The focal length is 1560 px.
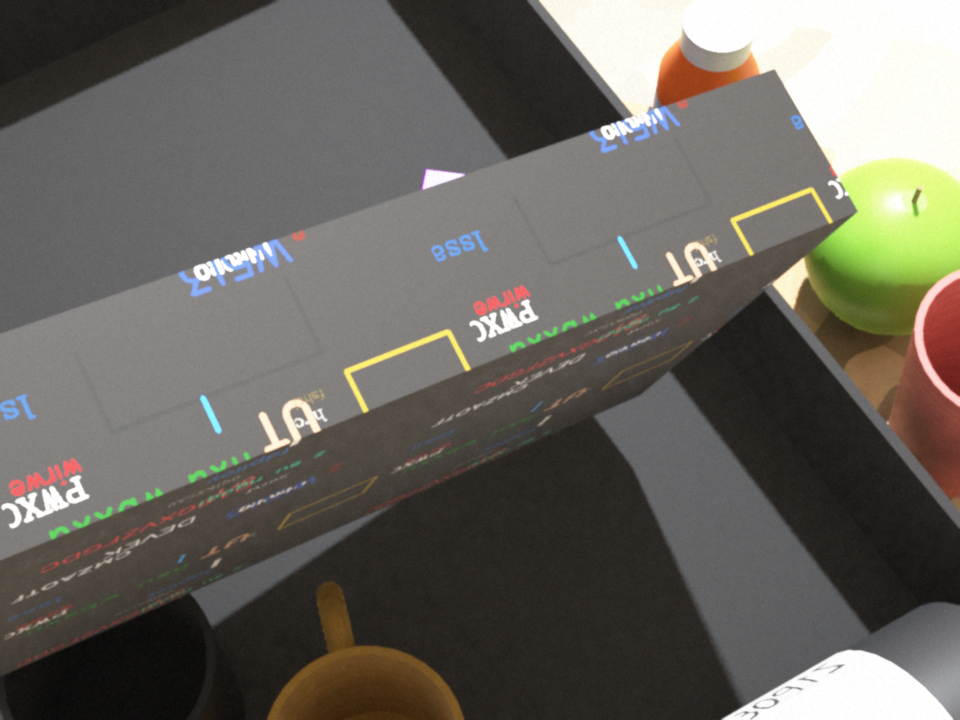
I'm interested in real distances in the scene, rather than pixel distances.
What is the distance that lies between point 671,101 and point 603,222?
0.719 feet

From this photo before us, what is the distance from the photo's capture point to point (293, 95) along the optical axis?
75.6 cm

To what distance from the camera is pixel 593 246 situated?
0.46m

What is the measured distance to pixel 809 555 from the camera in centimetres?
64.5

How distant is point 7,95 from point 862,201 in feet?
1.33

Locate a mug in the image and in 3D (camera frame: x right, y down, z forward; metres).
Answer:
[361,678], at (-0.043, 0.116, 0.570)

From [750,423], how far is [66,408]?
0.36 meters

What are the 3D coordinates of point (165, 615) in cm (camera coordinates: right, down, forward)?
(-12.1, 9.8, 60.0)

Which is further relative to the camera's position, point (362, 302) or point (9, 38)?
point (9, 38)

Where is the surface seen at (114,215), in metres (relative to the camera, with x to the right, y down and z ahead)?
(-0.169, -0.067, 0.723)

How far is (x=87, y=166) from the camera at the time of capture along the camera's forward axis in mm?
736

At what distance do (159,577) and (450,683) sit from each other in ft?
0.54

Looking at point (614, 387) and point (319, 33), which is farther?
point (319, 33)

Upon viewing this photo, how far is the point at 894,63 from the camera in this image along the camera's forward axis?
0.77 m

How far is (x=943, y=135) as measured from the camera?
2.453 feet

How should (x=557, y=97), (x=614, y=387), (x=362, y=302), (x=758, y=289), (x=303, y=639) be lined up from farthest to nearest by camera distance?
(x=557, y=97), (x=303, y=639), (x=614, y=387), (x=758, y=289), (x=362, y=302)

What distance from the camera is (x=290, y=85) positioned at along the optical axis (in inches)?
29.86

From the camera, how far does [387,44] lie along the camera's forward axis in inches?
30.31
